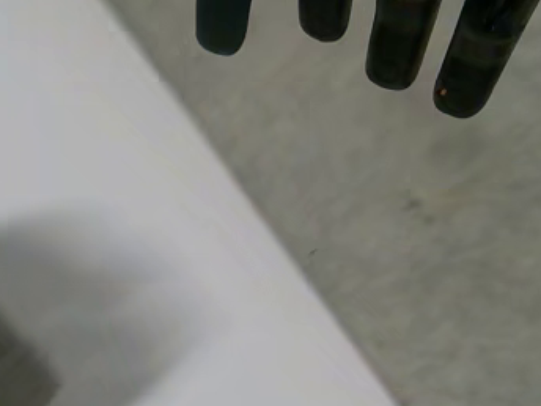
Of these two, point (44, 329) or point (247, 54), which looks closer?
point (44, 329)

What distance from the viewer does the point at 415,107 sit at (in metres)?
0.498

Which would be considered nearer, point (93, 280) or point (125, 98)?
point (93, 280)

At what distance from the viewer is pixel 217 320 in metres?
0.347

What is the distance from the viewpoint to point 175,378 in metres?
0.273

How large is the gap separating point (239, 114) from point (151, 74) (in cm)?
8.2

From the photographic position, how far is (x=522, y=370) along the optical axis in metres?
0.502

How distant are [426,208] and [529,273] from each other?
0.090 m

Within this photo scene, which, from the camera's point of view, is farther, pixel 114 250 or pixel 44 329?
pixel 114 250

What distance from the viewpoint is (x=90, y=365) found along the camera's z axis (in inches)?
9.07

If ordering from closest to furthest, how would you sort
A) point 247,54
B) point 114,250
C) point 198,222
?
point 114,250
point 198,222
point 247,54

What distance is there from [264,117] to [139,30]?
13.6 centimetres

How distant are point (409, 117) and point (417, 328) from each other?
170 millimetres

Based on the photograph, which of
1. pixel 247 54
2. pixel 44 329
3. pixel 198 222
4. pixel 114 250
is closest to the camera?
pixel 44 329

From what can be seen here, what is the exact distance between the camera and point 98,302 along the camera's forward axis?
0.261 meters

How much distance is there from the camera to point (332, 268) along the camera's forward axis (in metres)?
0.529

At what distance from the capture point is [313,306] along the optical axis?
509 mm

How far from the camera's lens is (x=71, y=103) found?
0.362m

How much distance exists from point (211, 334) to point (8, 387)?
150 mm

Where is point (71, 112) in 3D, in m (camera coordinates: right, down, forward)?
(-0.116, -0.053, 0.355)

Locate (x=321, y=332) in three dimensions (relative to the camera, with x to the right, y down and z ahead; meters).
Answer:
(0.039, 0.102, 0.486)

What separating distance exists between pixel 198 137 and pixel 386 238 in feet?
0.578

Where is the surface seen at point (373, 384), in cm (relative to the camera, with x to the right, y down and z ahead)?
(8.4, 15.0, 51.3)
